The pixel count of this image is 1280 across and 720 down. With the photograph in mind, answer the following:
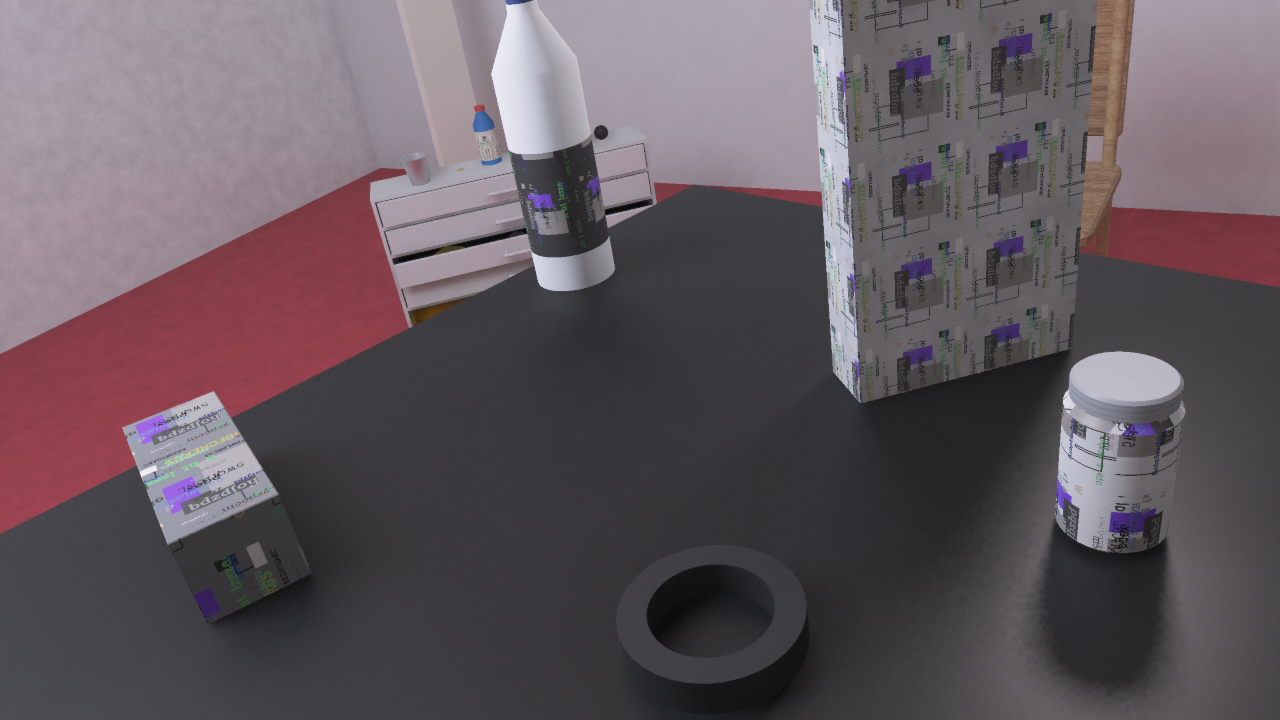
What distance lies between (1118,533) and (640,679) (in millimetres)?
296

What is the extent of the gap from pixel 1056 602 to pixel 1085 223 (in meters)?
1.470

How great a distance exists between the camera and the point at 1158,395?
0.534 meters

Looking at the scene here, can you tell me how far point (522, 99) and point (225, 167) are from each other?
343.5 cm

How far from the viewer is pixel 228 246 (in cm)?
396.1

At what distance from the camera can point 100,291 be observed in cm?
358.9

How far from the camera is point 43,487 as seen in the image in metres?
2.491

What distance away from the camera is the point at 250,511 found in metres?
0.649

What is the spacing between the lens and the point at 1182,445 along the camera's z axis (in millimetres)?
667

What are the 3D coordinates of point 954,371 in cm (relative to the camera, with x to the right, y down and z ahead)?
(25.4, 0.9, 77.8)

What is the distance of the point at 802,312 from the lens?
92.3 centimetres

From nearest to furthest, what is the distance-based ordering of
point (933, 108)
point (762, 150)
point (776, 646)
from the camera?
1. point (776, 646)
2. point (933, 108)
3. point (762, 150)

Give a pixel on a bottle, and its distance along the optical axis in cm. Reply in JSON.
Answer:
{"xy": [551, 151], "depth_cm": 97.4}

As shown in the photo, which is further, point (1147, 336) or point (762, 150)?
point (762, 150)

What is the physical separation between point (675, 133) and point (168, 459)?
10.302 feet

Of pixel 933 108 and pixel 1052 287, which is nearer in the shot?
pixel 933 108

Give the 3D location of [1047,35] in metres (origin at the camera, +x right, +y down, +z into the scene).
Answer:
(0.281, -0.224, 0.664)

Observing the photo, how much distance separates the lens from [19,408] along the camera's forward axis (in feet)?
9.594
